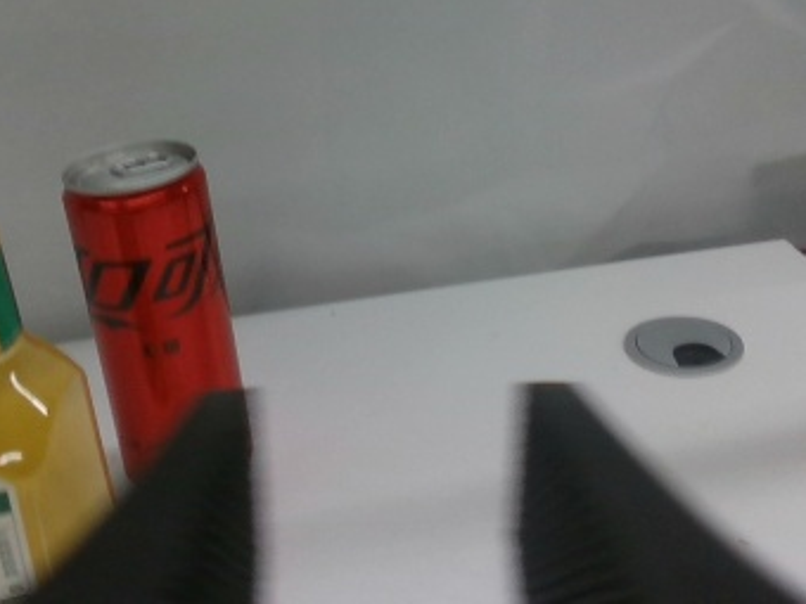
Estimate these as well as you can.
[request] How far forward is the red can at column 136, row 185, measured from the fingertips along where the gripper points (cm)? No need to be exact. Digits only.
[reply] 28
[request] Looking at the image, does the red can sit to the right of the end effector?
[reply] no
